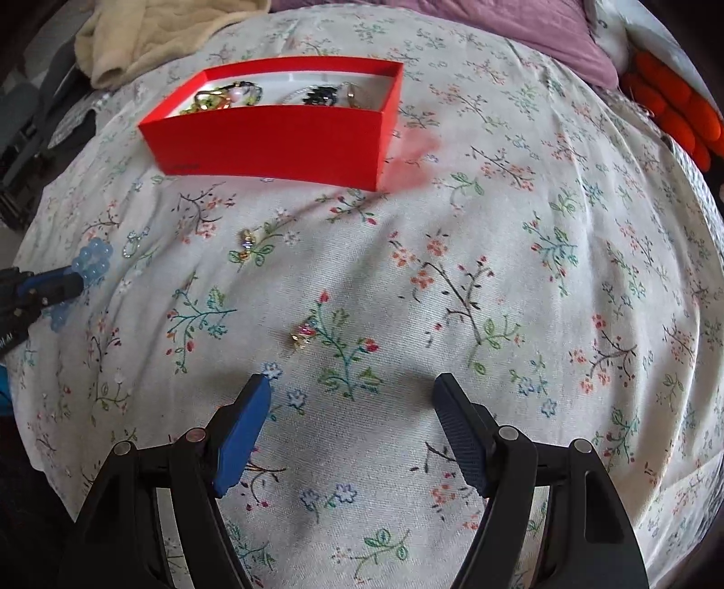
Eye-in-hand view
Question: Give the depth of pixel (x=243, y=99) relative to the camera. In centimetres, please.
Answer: From the lens, pixel (x=243, y=99) is about 15.1 cm away.

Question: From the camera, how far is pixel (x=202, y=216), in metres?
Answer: Pixel (x=202, y=216) lies at roughly 0.151 m from the camera.

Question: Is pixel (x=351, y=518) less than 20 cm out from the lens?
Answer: Yes

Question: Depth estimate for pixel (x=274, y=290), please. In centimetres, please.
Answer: Relative to the camera, pixel (x=274, y=290) sits at a depth of 13.6 cm.

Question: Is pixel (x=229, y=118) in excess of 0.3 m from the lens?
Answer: No

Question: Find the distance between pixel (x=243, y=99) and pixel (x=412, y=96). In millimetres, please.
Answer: From pixel (x=243, y=99) to pixel (x=412, y=96) it is 149 mm.

